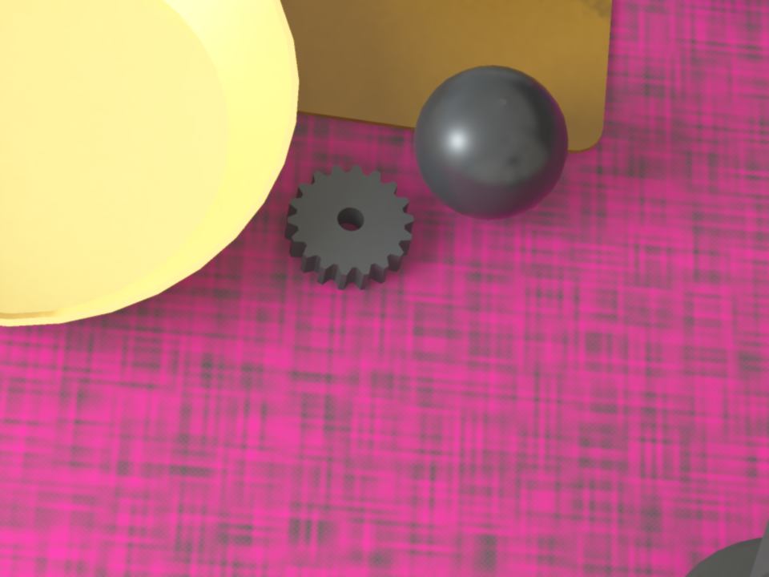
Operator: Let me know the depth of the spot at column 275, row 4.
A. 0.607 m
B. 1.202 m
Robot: B
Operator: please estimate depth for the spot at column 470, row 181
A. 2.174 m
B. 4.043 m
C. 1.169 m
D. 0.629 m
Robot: C
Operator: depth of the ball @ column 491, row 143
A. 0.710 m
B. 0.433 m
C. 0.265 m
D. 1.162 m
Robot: D
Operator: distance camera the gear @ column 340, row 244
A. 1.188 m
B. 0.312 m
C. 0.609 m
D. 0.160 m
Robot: A
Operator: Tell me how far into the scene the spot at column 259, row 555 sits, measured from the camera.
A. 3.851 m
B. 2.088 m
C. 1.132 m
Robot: C
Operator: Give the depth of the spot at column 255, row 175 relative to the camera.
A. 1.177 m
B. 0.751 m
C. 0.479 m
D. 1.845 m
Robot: A
